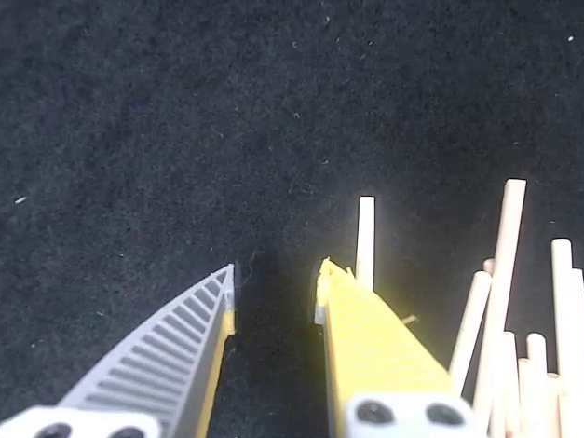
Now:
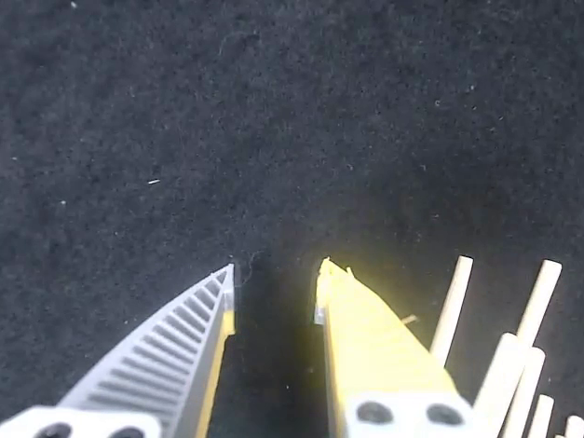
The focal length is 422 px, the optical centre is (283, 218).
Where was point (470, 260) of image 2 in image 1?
[376, 198]
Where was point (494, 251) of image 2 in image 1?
[399, 183]
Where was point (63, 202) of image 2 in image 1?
out of view
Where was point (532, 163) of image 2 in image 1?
[416, 82]
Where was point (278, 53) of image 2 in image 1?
[113, 37]
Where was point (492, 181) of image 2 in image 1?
[377, 112]
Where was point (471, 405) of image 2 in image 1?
hidden
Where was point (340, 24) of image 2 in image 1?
out of view
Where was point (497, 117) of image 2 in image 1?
[366, 44]
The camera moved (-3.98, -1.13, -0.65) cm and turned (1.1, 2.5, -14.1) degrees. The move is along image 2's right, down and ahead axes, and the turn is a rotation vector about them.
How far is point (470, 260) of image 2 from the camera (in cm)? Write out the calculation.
Same point in image 1: (376, 198)
Lens distortion: small
Without the rotation = (376, 198) rotated by (-1.1, -2.5, 14.1) degrees = (358, 227)
Parallax in x = 358 − 470 = -112 px
Pixels from centre = 358 − 283 = 75 px
Depth = (focal length × move right − pixels from centre × move ahead) ÷ parallax = (422 × (-3.98) − 75 × (-0.65)) ÷ (-112) = (-1679.56 − (-48.75)) ÷ (-112) = -1630.81 ÷ (-112) = 14.6 cm
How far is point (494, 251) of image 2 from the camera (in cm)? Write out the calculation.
Same point in image 1: (399, 183)
Lens distortion: small
Without the rotation = (399, 183) rotated by (-1.1, -2.5, 14.1) degrees = (383, 218)
Parallax in x = 383 − 494 = -111 px
Pixels from centre = 383 − 283 = 100 px
Depth = (focal length × move right − pixels from centre × move ahead) ÷ parallax = (422 × (-3.98) − 100 × (-0.65)) ÷ (-111) = (-1679.56 − (-65)) ÷ (-111) = -1614.56 ÷ (-111) = 14.5 cm
